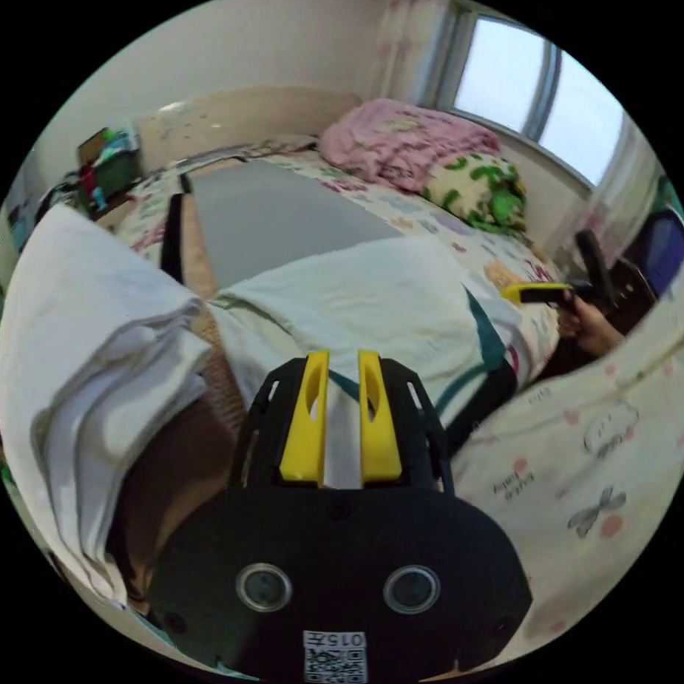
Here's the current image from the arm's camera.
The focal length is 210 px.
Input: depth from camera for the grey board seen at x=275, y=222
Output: 55.6 cm.
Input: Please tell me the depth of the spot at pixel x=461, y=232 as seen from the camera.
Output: 74.9 cm.
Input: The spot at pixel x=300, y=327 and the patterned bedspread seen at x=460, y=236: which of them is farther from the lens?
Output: The patterned bedspread seen at x=460, y=236.
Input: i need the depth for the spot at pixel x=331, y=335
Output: 35.2 cm.
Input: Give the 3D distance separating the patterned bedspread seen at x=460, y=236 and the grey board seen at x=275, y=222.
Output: 71.2 cm.
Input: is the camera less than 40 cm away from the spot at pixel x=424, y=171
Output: Nope.
